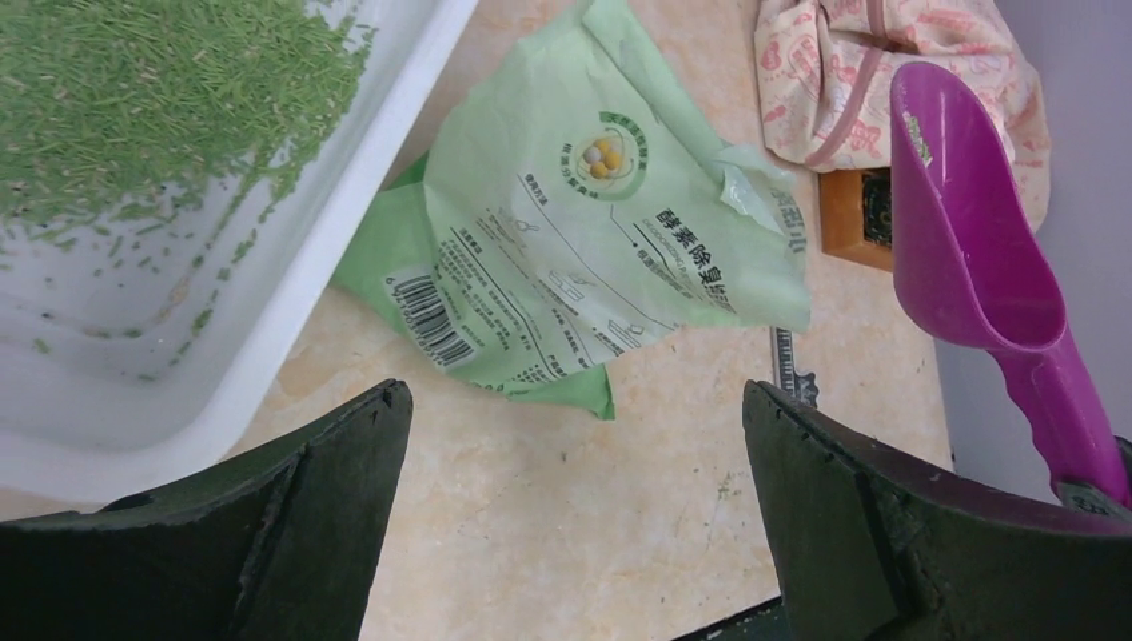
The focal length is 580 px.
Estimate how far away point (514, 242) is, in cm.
31.6
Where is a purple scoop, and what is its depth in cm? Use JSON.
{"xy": [1016, 314], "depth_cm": 22.9}
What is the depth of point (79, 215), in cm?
30.9
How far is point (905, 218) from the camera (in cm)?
21.3
